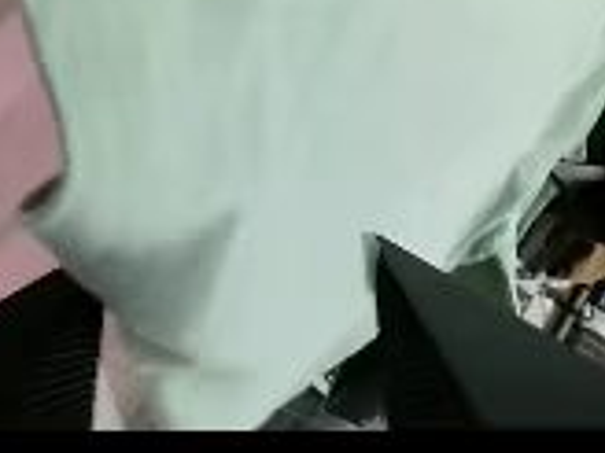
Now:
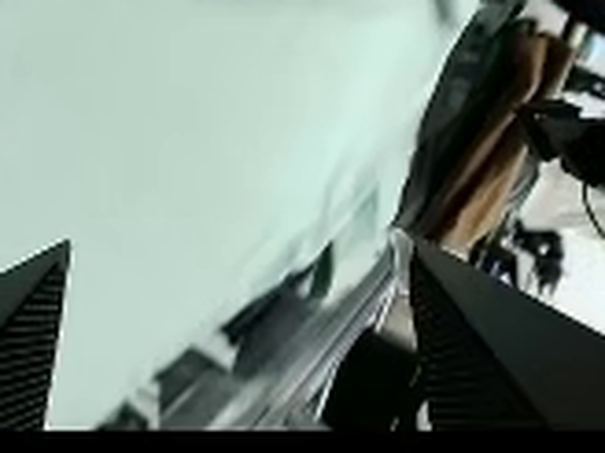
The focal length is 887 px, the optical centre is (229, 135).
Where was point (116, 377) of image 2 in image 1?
[258, 389]
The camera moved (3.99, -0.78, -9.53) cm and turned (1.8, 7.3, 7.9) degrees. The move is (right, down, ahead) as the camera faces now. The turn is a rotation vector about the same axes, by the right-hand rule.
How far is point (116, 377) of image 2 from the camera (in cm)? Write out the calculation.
Same point in image 1: (258, 389)
Lens distortion: small
Without the rotation = (258, 389) rotated by (-1.8, -7.3, -7.9) degrees = (182, 421)
Parallax in x = 182 - 116 = 66 px
Pixels from centre = 182 - 229 = -47 px
Depth = (focal length * move right - pixels from centre * move ahead) / parallax = (887 * 3.99 - (-47) * (-9.53)) / 66 = (3539.13 - 447.91) / 66 = 3091.22 / 66 = 46.8 cm
